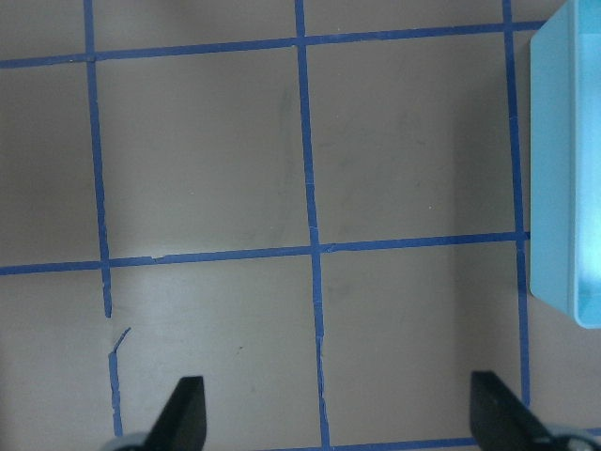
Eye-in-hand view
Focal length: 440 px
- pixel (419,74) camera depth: 50 centimeters.
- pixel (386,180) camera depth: 51 centimeters.
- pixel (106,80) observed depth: 50 centimeters.
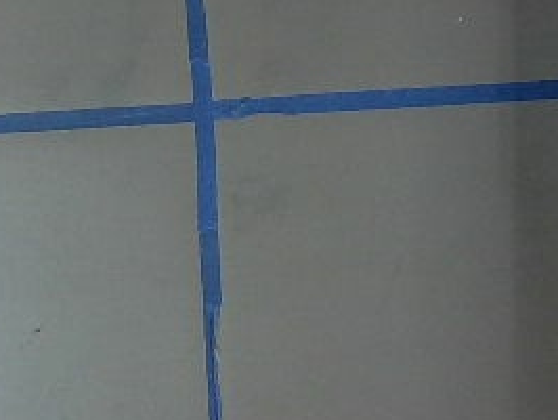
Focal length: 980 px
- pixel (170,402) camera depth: 53 centimeters.
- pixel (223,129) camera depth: 51 centimeters.
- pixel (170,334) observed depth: 52 centimeters.
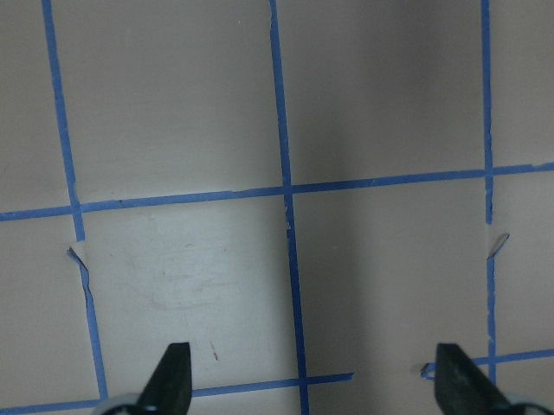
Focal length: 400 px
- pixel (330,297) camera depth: 48 centimeters.
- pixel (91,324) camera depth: 48 centimeters.
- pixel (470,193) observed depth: 46 centimeters.
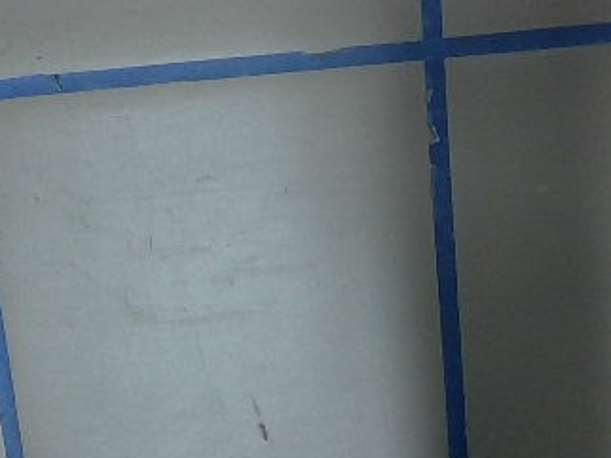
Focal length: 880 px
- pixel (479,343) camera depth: 47 centimeters.
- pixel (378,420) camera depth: 48 centimeters.
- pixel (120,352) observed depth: 48 centimeters.
